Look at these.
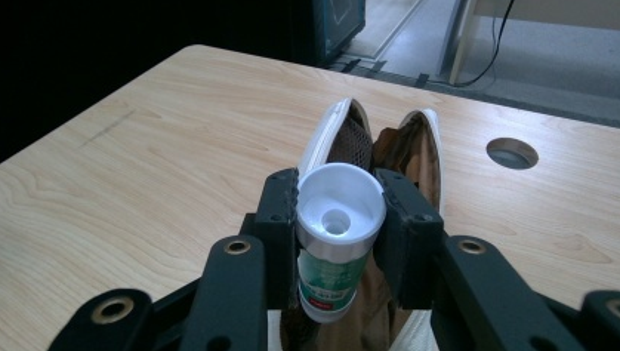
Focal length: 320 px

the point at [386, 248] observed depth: 8.6 cm
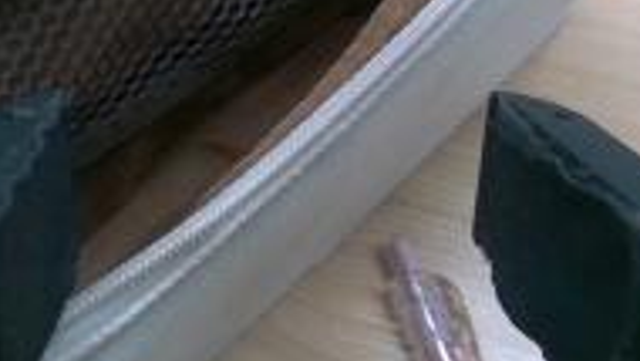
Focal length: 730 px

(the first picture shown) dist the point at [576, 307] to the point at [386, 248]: 23.9 cm
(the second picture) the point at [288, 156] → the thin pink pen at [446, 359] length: 9.1 cm
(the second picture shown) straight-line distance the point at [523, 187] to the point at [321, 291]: 10.8 cm
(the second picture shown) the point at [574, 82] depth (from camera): 21.6 cm
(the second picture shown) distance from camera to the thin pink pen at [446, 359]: 18.8 cm
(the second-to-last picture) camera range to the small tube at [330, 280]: 9.6 cm
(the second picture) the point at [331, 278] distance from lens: 19.7 cm
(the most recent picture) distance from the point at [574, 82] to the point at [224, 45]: 10.8 cm
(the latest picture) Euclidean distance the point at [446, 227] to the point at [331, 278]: 3.3 cm
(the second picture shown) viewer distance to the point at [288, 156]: 11.9 cm
